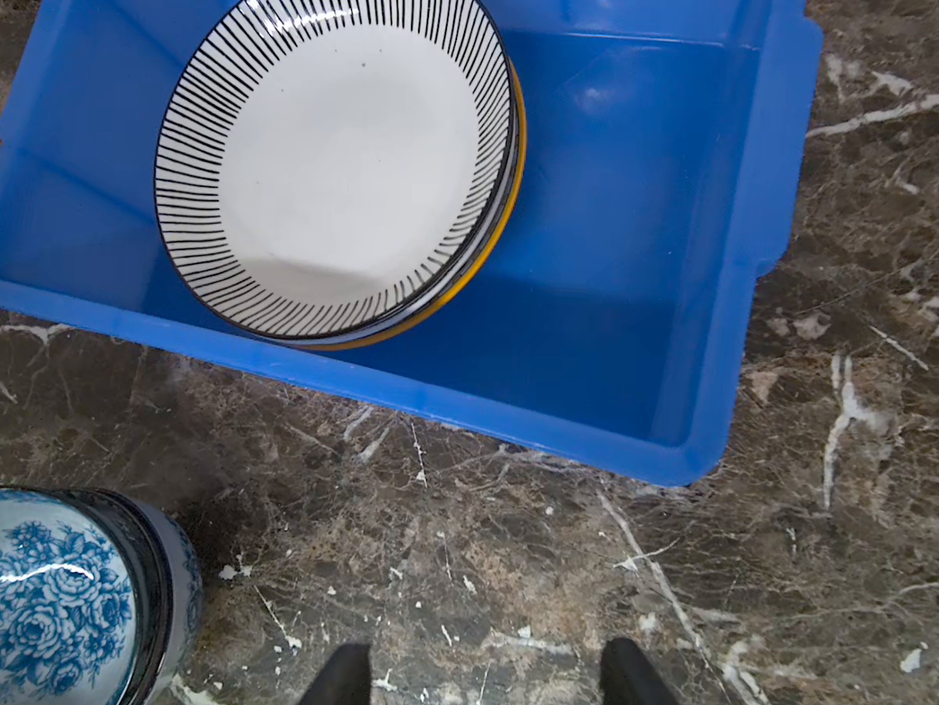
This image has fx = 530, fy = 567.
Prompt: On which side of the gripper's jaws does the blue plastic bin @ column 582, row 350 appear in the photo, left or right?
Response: Right

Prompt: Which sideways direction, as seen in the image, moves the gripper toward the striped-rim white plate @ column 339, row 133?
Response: Left

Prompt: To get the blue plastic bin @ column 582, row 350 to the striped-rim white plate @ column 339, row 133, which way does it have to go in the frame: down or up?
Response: Up

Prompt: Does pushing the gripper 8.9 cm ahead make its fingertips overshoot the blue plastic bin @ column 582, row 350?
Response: No

